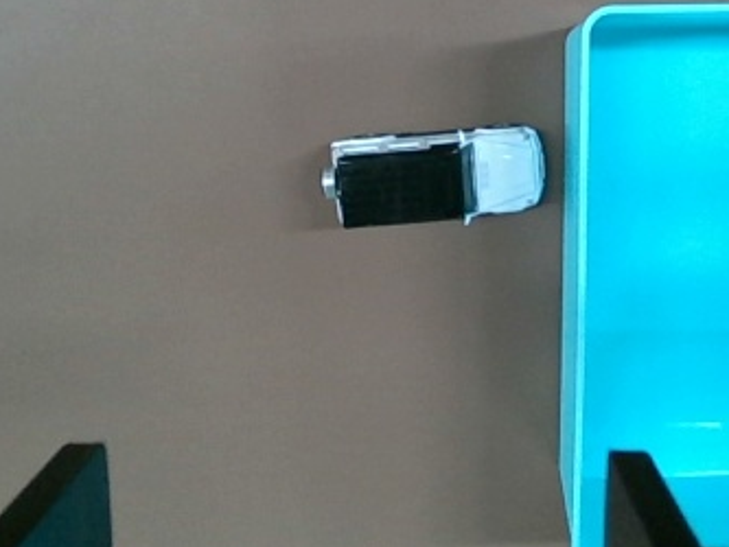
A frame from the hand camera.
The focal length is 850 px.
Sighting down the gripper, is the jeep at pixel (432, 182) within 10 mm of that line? no
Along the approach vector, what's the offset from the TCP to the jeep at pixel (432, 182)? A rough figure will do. 13 in
